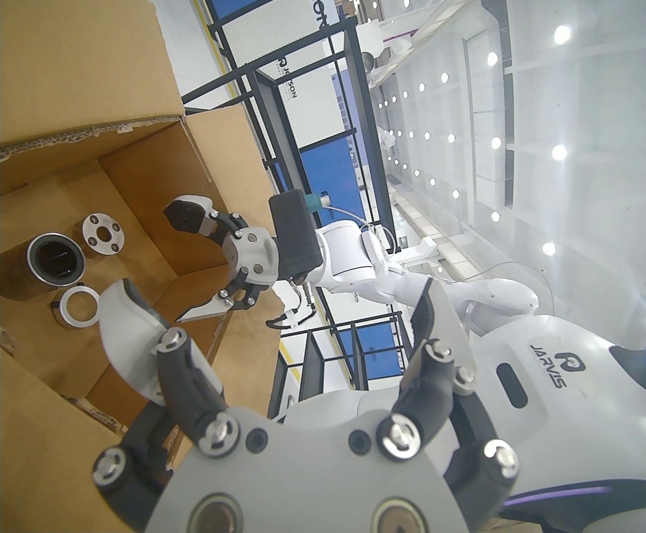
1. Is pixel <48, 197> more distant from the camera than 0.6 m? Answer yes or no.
no
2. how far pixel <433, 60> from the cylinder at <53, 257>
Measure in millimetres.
6571
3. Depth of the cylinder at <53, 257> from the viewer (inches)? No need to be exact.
9
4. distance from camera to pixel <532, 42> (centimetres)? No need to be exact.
299
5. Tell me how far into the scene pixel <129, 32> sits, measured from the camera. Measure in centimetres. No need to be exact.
21
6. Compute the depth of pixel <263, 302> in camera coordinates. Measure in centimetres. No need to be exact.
41
